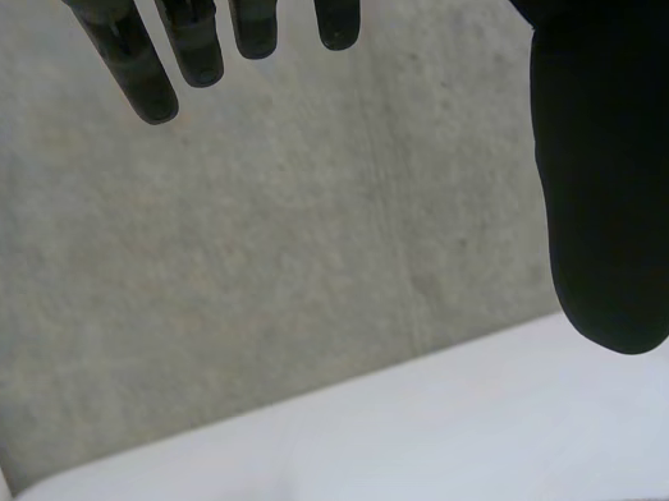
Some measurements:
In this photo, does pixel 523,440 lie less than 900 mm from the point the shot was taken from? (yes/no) yes
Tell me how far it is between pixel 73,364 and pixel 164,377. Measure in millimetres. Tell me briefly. Straight-line distance, pixel 73,364 to pixel 164,377: 112 mm.
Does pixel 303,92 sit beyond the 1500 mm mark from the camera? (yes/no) no
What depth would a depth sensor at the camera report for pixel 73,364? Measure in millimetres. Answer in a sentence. From where the picture was taken, pixel 73,364 is about 653 mm away.
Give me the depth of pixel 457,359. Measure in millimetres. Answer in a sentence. The scene depth at pixel 457,359 is 708 mm.
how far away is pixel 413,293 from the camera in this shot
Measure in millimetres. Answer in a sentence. Pixel 413,293 sits 731 mm from the camera.
